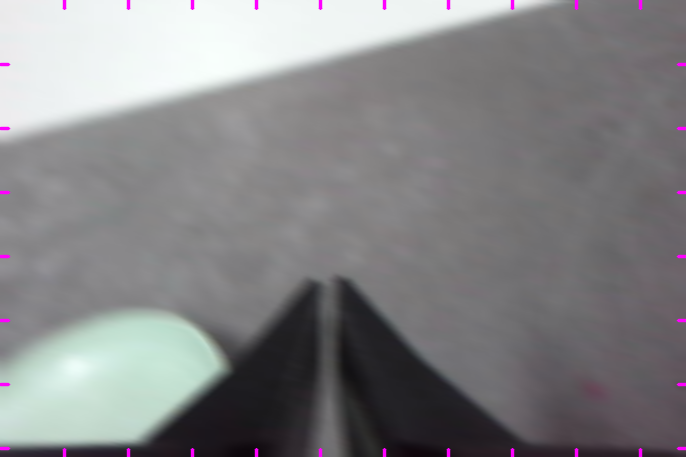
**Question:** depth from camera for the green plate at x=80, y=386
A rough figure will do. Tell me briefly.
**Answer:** 336 millimetres or so.

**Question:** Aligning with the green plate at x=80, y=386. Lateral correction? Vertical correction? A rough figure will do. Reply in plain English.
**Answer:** 151 millimetres to the left and 176 millimetres down in the end effector's frame.

